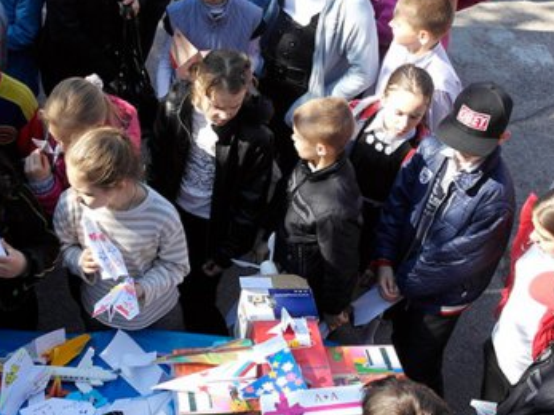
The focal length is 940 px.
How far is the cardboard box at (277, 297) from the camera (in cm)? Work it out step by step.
Edges: (236, 307), (316, 307)
Real size ≈ 33.1 cm
Apparent size = 316 - 236 = 80 px
Depth = focal length * real size / apparent size = 940 * 33.1 / 80 = 388.9 cm
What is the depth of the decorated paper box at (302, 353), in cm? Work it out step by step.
Edges: (253, 321), (333, 385)
Real size ≈ 39.9 cm
Apparent size = sqrt((333 - 253)^2 + (385 - 321)^2) = 102 px
Depth = focal length * real size / apparent size = 940 * 39.9 / 102 = 367.7 cm
